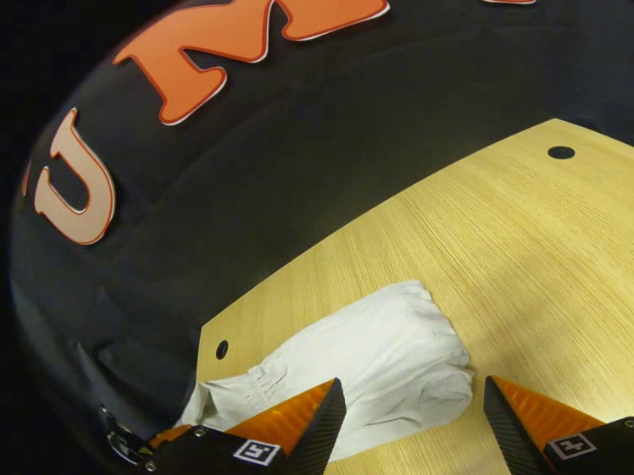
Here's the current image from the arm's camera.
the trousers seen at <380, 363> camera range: 27.4 centimetres
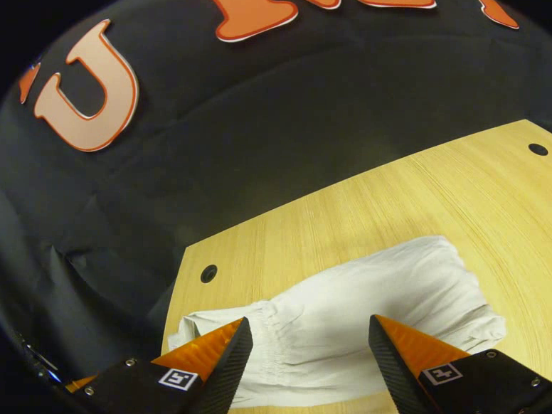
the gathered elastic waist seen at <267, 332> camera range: 29.3 centimetres
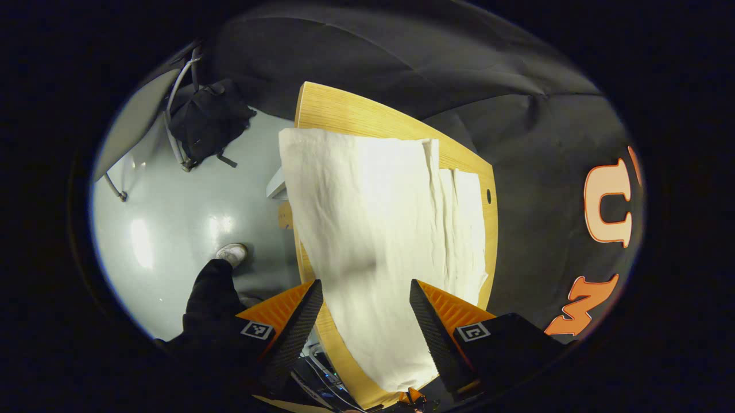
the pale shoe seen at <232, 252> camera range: 53.5 centimetres
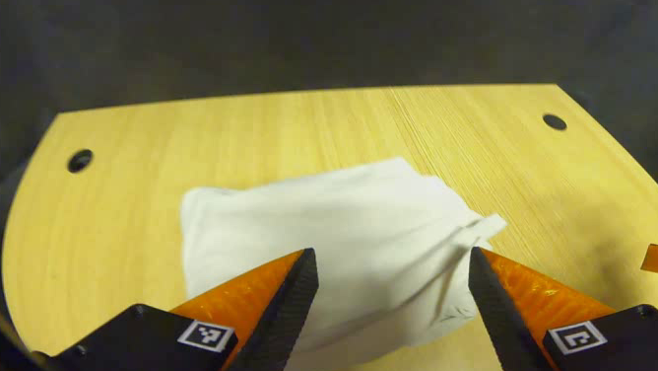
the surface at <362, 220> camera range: 34.4 centimetres
